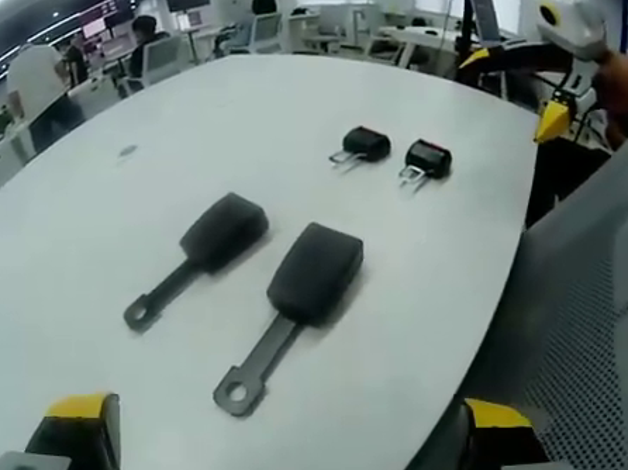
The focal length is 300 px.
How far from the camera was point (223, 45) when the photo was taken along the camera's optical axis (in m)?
2.783

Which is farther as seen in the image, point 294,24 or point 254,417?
point 294,24

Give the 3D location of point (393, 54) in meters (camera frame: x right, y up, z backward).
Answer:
(0.855, 1.873, -2.607)

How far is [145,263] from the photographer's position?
0.253 meters

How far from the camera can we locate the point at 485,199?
0.995ft

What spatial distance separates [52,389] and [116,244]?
169mm

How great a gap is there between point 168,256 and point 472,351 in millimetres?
274

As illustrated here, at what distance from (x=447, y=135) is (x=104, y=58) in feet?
14.193

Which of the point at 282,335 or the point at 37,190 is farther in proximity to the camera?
the point at 37,190

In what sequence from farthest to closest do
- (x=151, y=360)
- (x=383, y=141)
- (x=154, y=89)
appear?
(x=154, y=89) → (x=383, y=141) → (x=151, y=360)

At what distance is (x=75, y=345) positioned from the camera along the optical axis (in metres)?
0.186

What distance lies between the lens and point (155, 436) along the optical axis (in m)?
0.144

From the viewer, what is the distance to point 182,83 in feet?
2.377

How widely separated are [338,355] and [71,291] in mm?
266

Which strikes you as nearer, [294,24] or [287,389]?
[287,389]

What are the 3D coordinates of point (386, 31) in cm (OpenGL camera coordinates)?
(59.8, 159.0, -189.1)

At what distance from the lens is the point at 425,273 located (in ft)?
0.773

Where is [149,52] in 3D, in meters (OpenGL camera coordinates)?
(-1.281, 1.535, -1.837)

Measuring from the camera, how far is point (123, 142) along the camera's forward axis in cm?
46.2

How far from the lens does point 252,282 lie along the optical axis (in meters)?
0.236

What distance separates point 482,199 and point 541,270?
0.109 meters

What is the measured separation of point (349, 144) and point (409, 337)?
0.815 ft

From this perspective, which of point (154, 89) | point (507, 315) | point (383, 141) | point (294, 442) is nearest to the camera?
point (294, 442)
